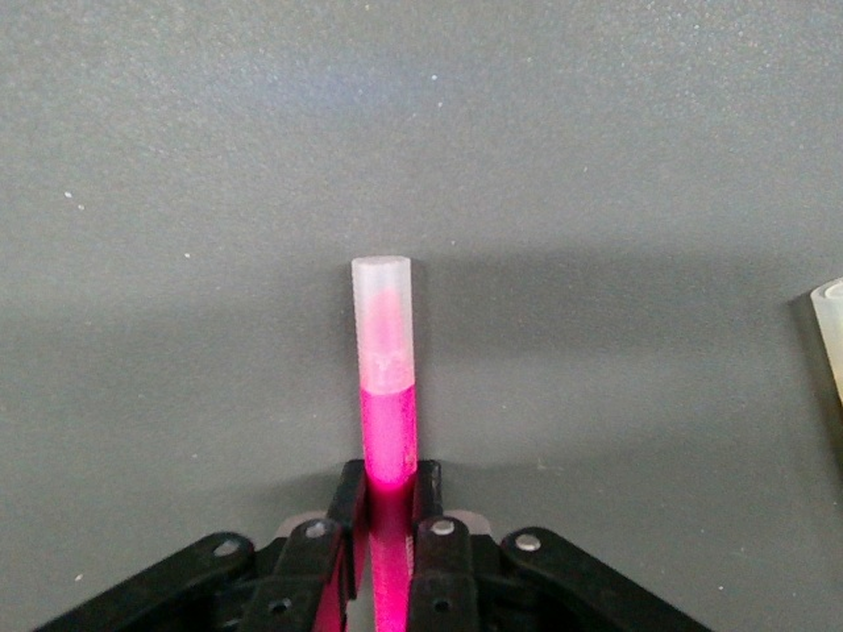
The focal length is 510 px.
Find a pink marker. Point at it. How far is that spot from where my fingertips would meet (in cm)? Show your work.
Where the fingertips would meet: pixel (393, 514), depth ≈ 16.4 cm
Pink marker: pixel (382, 277), depth ≈ 13.5 cm
Ahead = object depth - fingertip depth = 13.5 - 16.4 = -2.9 cm
Right of the fingertips ≈ -0.1 cm
Down from the fingertips ≈ -7.4 cm
Distance = √(ahead² + right² + down²) = √((-2.9)² + (-0.1)² + (-7.4)²) = 7.9 cm
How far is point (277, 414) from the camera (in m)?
0.152
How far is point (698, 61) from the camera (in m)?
0.128
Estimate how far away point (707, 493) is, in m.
0.161
